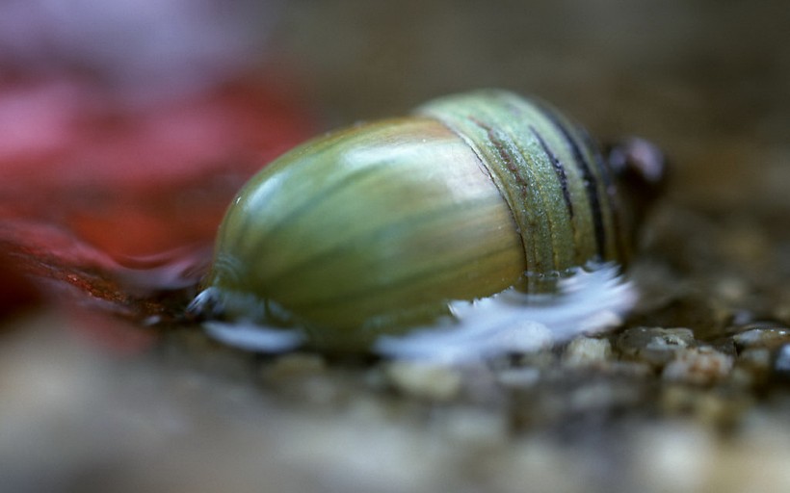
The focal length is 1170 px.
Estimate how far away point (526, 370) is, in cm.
5.7
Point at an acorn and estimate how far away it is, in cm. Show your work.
Position in the image: (425, 217)
Endpoints: (205, 278), (660, 159)
Apparent size = √((660 - 205)² + (278 - 159)²) = 470 px
Physical size ≈ 2.3 cm
Distance = focal length · physical size / apparent size = 1170 · 2.3 / 470 = 5.7 cm
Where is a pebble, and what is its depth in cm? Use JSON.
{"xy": [425, 379], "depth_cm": 5.5}
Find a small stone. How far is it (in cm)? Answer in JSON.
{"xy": [654, 344], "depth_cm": 6.0}
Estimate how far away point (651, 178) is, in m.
0.071
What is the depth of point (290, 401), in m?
0.052
